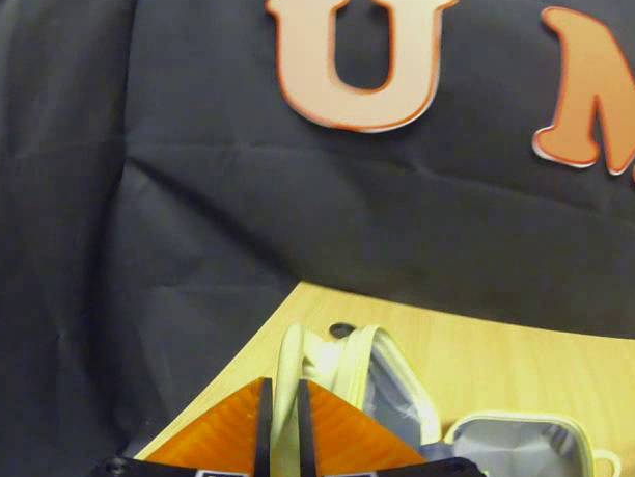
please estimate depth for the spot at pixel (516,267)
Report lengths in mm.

557

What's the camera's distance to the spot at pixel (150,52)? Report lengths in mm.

567

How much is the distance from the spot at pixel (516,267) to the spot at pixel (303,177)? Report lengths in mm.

457

